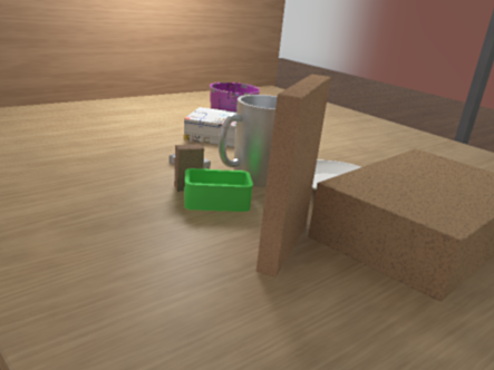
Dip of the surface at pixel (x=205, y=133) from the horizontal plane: 90 deg
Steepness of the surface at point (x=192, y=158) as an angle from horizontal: 90 deg
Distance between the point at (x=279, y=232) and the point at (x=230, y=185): 151 mm
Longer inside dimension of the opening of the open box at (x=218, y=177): 73 mm
